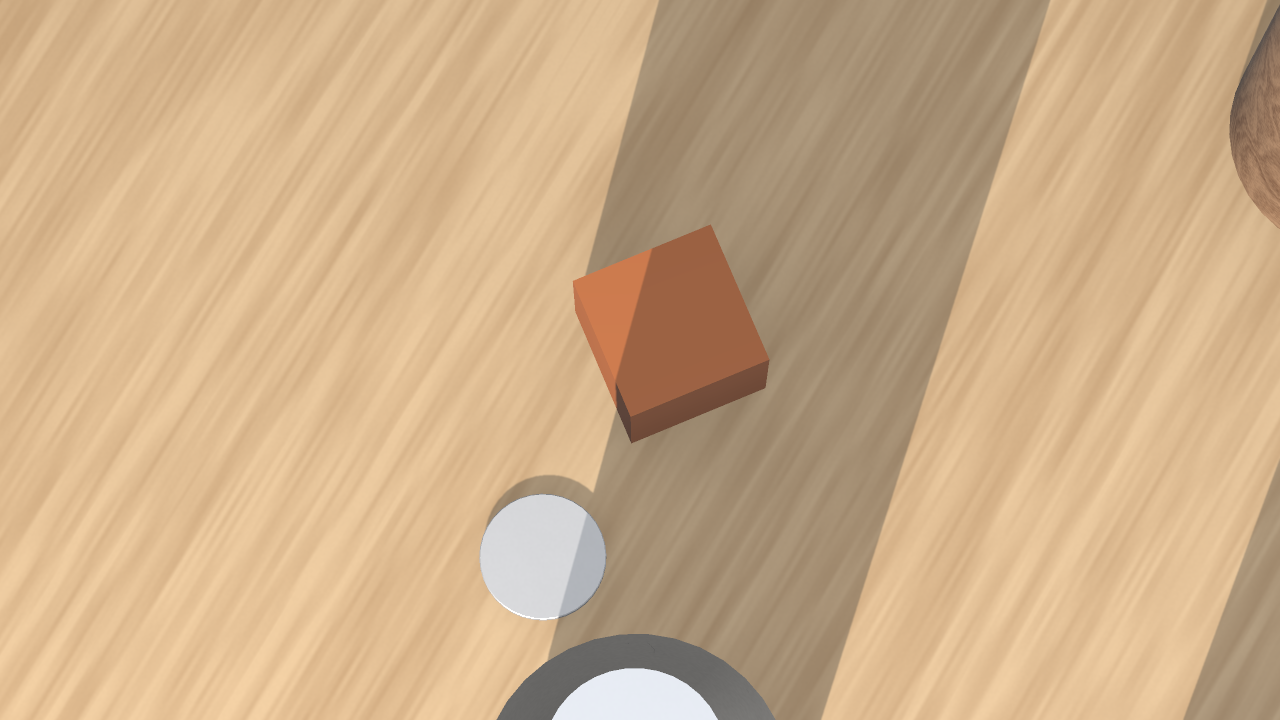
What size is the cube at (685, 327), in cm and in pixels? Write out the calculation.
True size ≈ 3.1 cm
Endpoints: (598, 363), (744, 303)
Size in the image = √((744 − 598)² + (363 − 303)²) = 158 px
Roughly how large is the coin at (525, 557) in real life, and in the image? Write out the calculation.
True size ≈ 2.5 cm
Endpoints: (479, 557), (605, 557)
Size in the image = 605 − 479 = 126 px
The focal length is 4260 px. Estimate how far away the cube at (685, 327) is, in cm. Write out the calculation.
Distance = focal length × true size ÷ size in the image = 4260 × 3.1 ÷ 158 = 83.6 cm
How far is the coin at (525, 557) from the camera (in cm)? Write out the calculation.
Distance = focal length × true size ÷ size in the image = 4260 × 2.5 ÷ 126 = 84.5 cm
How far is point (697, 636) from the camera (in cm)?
85.5
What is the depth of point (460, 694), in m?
0.85
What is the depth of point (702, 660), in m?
0.74
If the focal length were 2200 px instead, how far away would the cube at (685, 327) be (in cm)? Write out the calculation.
Distance = focal length × true size ÷ size in the image = 2200 × 3.1 ÷ 158 = 43.2 cm
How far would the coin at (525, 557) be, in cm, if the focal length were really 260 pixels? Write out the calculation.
Distance = focal length × true size ÷ size in the image = 260 × 2.5 ÷ 126 = 5.2 cm
